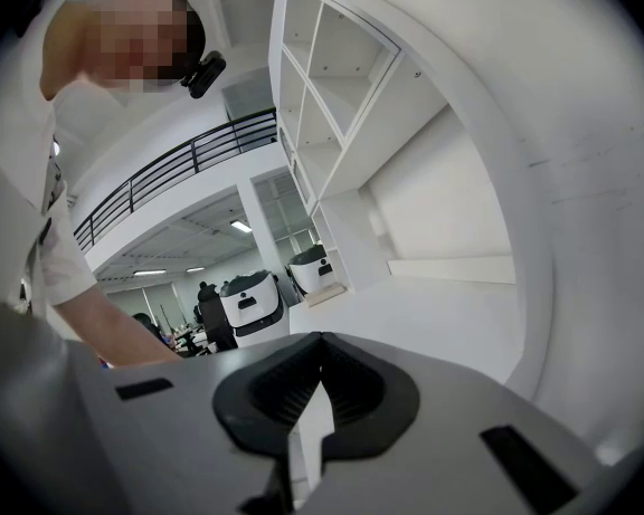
Q: In three-dimensional space, how far apart are point (258, 179) and point (390, 151)? A rough figure will do. Reply in plain English.
A: Just about 222 centimeters.
Q: How far into the scene is point (182, 180), counting from the camera? A rough figure will do. Reply in plain English.
A: Approximately 205 centimeters.
Q: What's the distance to point (258, 179) from the camera position? A rough figure will do. Reply in plain English.
A: Roughly 224 centimeters from the viewpoint.
Q: What's the distance to point (190, 117) from the camera position? A rough figure will do. Reply in plain English.
A: It's about 220 centimeters away.
Q: Estimate the distance from the camera to point (323, 310). A rough figure will do. Reply in plain English.
A: Maybe 78 centimeters.
Q: Which is further into the scene, point (448, 177) or point (441, 226)? Reply in plain English.
A: The more distant is point (441, 226).
Q: What's the spatial distance between point (448, 177) and point (190, 117)? A rough figure will do. Reply in plain English.
A: approx 427 centimeters
